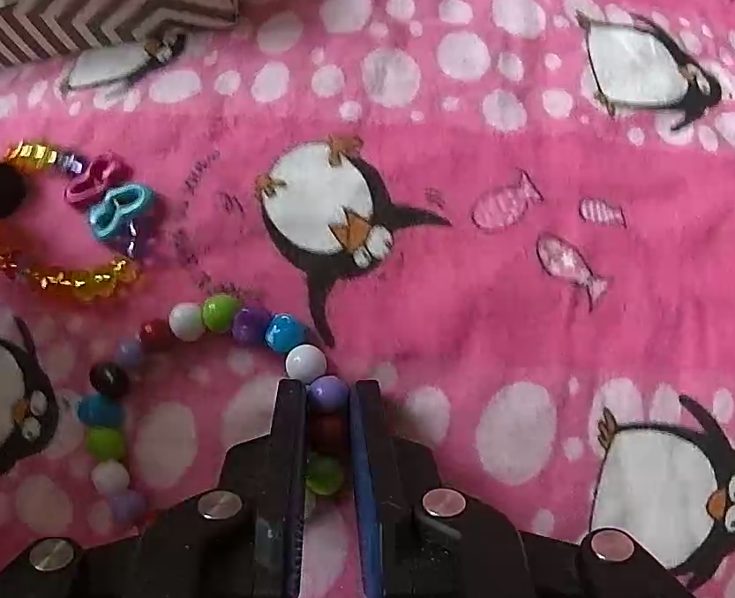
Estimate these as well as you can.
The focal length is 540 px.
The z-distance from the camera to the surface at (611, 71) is 15.5 centimetres.
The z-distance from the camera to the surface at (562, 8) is 16.6 centimetres.
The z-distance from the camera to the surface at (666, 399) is 12.1 centimetres.
